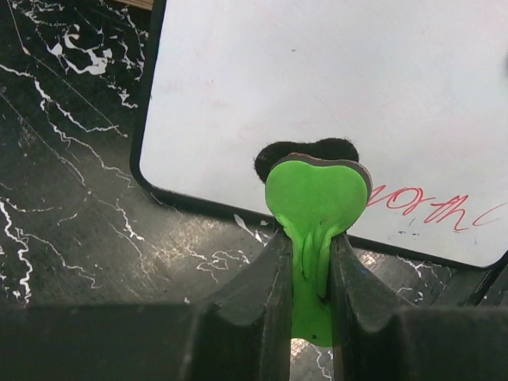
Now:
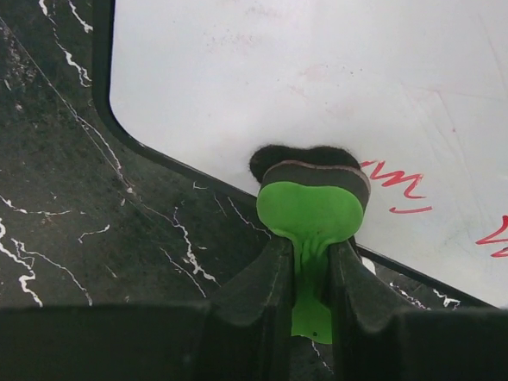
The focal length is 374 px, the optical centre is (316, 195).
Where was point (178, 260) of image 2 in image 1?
[120, 230]
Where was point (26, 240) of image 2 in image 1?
[24, 227]
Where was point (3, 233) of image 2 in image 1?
[10, 224]
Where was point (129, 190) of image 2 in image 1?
[89, 192]
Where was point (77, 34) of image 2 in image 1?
[59, 116]
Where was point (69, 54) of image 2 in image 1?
[55, 127]
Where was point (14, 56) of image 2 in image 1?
[24, 130]
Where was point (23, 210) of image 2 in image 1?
[24, 210]
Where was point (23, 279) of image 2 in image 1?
[20, 252]
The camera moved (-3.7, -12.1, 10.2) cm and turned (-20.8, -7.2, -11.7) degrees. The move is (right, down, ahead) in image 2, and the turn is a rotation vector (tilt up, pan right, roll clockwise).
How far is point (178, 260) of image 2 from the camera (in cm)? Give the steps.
In image 1: (120, 230)
Lens distortion: small
Without the rotation = (120, 230) rotated by (20.8, 7.2, 11.7) degrees = (179, 58)
Disparity in y = 58 - 260 = -202 px
Pixels from centre = 58 - 195 = -137 px
Depth = (focal length * move down - pixels from centre * move ahead) / disparity = (374 * (-12.1) - (-137) * 10.2) / (-202) = (-4525.4 - (-1397.4)) / (-202) = -3128 / (-202) = 15.5 cm
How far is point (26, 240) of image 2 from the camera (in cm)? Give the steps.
In image 1: (24, 227)
Lens distortion: too large to triangulate
Depth: about 14.2 cm
